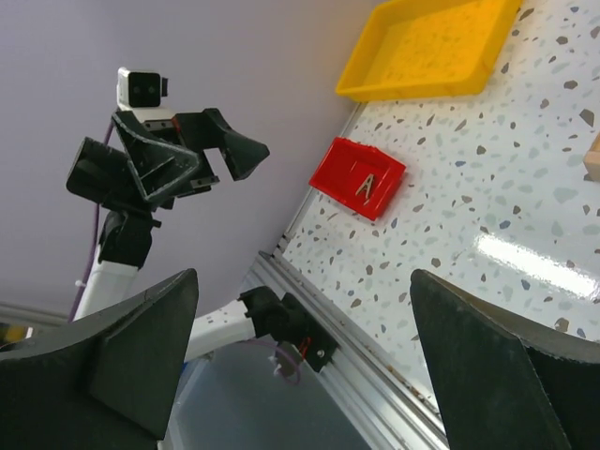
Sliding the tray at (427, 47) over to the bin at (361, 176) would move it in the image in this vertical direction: down.
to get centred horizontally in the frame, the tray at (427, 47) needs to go left.
